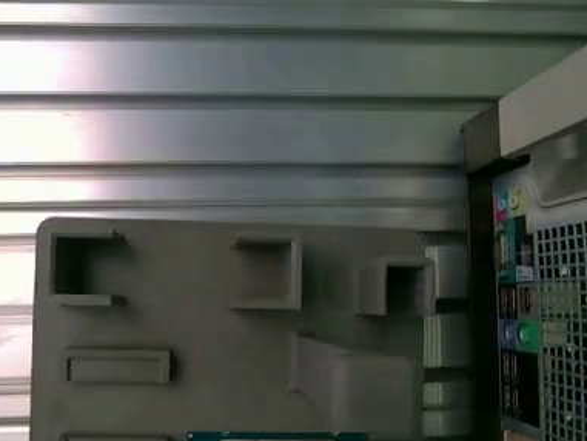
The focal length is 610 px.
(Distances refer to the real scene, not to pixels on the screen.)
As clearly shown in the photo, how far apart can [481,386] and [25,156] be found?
28.7cm

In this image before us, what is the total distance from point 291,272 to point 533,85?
0.457 ft

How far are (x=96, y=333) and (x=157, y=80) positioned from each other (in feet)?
0.482

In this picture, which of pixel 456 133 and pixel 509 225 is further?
pixel 456 133

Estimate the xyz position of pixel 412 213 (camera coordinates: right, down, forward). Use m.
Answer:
(0.069, -0.003, 0.367)

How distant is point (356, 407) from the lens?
0.660 ft

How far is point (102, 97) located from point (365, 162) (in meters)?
0.156

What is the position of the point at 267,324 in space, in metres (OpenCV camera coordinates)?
(-0.015, 0.058, 0.339)

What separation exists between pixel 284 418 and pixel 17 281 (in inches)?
6.58

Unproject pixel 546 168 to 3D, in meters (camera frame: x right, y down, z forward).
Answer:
(0.122, -0.024, 0.310)

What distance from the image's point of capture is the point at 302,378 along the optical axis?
1.021ft

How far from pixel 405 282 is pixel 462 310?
5.3 cm

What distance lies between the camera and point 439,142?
375mm

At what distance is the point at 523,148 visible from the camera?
0.301 m

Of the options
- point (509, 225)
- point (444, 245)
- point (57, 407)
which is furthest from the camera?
point (444, 245)

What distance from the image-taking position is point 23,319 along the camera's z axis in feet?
1.062

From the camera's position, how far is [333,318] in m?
0.346

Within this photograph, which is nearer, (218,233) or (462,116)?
(218,233)

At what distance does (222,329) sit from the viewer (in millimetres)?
334

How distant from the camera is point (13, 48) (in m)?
0.341

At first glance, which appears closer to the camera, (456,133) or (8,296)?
(8,296)

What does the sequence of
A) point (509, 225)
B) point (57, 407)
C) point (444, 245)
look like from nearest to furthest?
1. point (57, 407)
2. point (509, 225)
3. point (444, 245)

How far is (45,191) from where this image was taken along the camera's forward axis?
0.335 metres
